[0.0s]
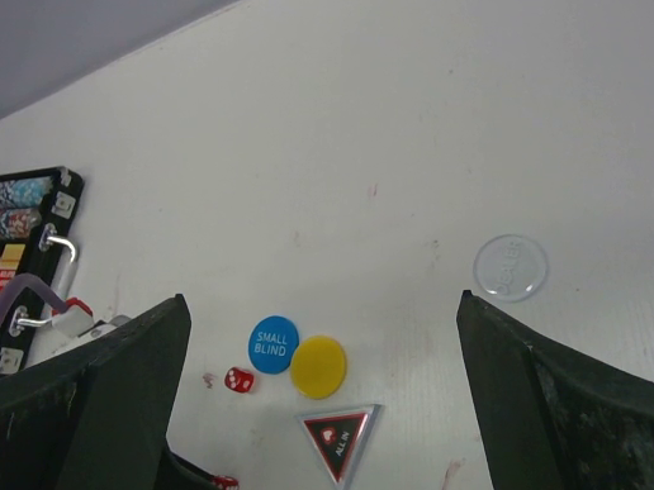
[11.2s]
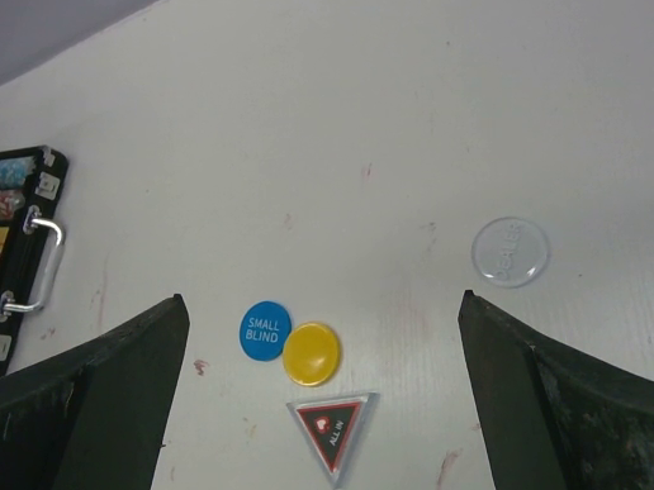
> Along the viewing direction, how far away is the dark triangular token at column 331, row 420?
36.3 centimeters
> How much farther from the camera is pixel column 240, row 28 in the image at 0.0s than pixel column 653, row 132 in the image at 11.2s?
30.6 centimeters
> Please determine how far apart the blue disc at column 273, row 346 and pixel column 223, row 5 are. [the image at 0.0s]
47.3 centimeters
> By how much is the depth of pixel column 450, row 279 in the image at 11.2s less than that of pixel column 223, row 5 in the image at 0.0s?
30.1 centimeters
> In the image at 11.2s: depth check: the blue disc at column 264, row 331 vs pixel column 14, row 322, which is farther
Pixel column 14, row 322
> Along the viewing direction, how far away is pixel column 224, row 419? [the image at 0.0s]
43.5 centimeters
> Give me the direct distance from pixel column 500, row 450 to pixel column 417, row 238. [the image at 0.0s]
29.7 centimeters
